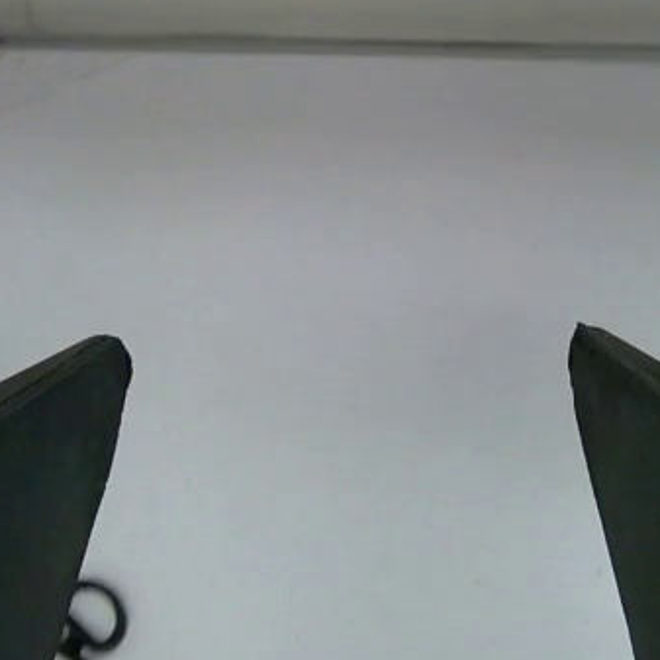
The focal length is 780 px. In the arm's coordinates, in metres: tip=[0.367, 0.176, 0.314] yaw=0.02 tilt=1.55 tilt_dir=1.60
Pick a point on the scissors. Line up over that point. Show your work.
Scissors: at (81, 639)
Going straight down, the gripper lands at: (530, 650)
Error right in the picture ~ -0.244 m
Error up in the picture ~ 0.017 m
Picture right, in the arm's axes = (cos(yaw), sin(yaw)) = (cos(0.02), sin(0.02)) = (1.000, 0.020)
Picture up, in the arm's axes = (-sin(yaw), cos(yaw)) = (-0.020, 1.000)
Move = error right * picture right + error up * picture up = -0.244 * (1.000, 0.020) + 0.017 * (-0.020, 1.000) = (-0.244, 0.012) m
New position = tip + move = (0.367, 0.176) + (-0.244, 0.012) = (0.123, 0.188) m
Length of the move = sqrt((-0.244)**2 + 0.012**2) = 0.244 m
Lined up already (within 0.02 m)? 0.244 >= 0.02, so no
